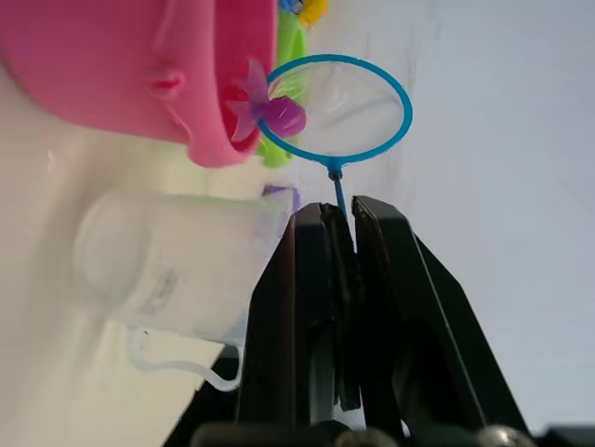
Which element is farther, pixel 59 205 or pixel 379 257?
pixel 59 205

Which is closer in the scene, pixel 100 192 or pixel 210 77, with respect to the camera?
pixel 210 77

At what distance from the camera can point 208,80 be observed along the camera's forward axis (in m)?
0.126

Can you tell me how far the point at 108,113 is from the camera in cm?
15.0

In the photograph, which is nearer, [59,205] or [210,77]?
[210,77]

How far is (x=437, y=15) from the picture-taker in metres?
0.711

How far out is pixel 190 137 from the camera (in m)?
0.145

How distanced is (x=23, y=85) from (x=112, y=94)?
52mm

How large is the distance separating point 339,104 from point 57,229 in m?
0.169

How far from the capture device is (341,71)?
187 millimetres

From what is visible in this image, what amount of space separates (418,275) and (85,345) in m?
0.253

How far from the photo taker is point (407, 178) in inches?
29.33

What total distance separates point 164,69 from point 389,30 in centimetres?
72.7

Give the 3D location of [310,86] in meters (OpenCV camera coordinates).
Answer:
(0.007, -0.069, 0.186)

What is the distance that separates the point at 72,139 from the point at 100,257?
0.071m

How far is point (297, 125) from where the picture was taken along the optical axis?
170mm

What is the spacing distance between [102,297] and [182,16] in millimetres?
176

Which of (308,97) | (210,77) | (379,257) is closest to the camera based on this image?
(379,257)

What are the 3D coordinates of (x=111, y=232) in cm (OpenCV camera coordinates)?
(-11.3, 0.7, 22.2)

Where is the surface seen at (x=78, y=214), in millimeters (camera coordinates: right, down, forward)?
(-130, -3, 216)

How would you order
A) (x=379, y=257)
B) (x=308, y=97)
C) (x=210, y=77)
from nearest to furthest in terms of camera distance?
(x=379, y=257) < (x=210, y=77) < (x=308, y=97)

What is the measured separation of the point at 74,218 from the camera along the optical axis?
0.703ft

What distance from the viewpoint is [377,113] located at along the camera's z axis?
181 millimetres
